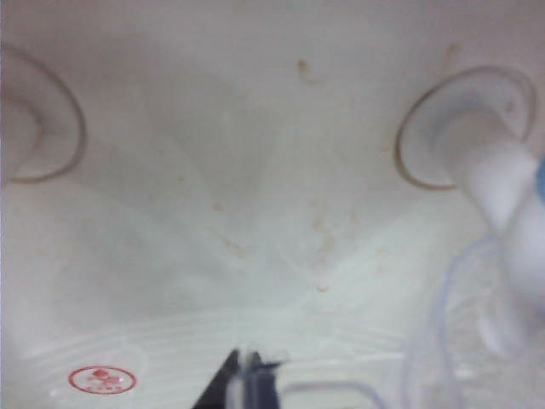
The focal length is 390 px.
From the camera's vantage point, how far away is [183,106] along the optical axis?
83mm

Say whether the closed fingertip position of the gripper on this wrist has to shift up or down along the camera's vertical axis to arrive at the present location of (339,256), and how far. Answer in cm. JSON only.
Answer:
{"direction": "up", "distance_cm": 2.2}

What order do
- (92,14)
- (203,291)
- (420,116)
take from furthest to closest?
1. (203,291)
2. (420,116)
3. (92,14)

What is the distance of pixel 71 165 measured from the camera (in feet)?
0.288

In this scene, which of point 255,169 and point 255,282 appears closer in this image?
point 255,169

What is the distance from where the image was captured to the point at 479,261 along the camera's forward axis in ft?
0.434

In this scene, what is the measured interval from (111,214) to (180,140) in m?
0.029

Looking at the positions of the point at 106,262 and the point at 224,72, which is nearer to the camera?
the point at 224,72

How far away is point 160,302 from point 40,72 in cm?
7.6

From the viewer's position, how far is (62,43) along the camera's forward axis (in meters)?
0.072

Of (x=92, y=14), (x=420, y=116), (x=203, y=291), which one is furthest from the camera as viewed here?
(x=203, y=291)

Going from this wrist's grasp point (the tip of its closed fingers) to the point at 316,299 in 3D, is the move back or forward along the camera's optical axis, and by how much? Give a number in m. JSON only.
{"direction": "forward", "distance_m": 0.040}

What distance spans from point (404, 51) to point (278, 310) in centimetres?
9.3

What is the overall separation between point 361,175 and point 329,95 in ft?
0.084

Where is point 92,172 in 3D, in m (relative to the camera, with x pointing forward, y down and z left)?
(0.090, -0.008, 0.043)

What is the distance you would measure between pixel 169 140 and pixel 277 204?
3.3 centimetres

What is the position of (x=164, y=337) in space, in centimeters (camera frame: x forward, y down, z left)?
(13.7, 4.7, 4.1)

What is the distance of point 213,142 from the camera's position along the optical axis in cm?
9.0

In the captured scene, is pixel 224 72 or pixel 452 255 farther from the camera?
pixel 452 255

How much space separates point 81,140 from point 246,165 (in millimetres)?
37

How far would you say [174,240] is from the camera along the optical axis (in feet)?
0.355

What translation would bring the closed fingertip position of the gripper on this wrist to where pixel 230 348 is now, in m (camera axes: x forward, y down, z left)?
(0.054, 0.017, 0.010)

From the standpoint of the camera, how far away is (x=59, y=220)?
0.098 meters

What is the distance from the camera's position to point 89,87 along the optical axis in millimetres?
78

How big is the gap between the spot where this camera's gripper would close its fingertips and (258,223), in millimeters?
36

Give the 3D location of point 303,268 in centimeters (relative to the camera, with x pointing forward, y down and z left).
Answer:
(12.4, 2.0, -0.8)

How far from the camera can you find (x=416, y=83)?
86mm
